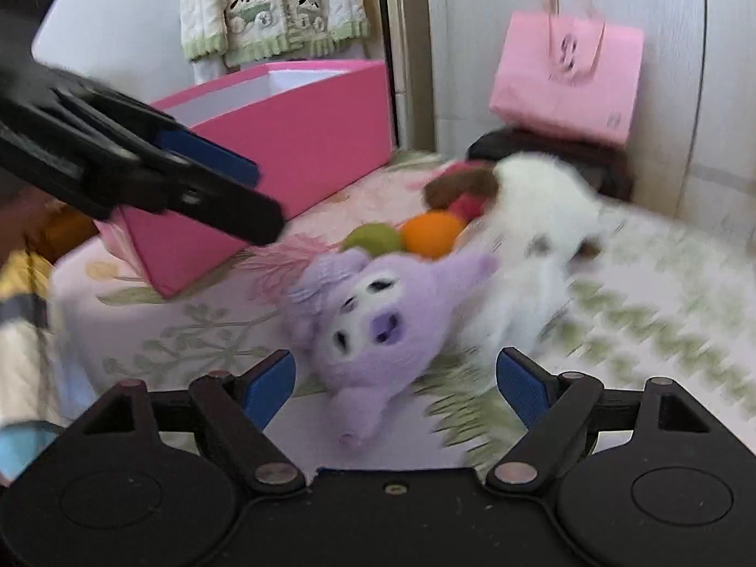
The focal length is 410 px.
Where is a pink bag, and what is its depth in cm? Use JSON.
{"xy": [568, 73], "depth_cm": 70.7}
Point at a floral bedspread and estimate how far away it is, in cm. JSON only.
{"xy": [668, 300], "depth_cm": 22.4}
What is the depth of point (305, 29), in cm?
99.1
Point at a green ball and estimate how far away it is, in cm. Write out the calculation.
Pixel: (377, 238)
Opposite edges: (340, 248), (400, 234)
Apparent span = sqrt((400 - 340)^2 + (248 - 234)^2) = 62 px
True span: about 3.8 cm
Depth = focal length * true span / apparent span = 410 * 3.8 / 62 = 25.1 cm
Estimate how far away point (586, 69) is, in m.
0.681
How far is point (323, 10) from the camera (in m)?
1.009
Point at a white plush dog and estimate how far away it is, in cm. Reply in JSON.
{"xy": [541, 216], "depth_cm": 22.4}
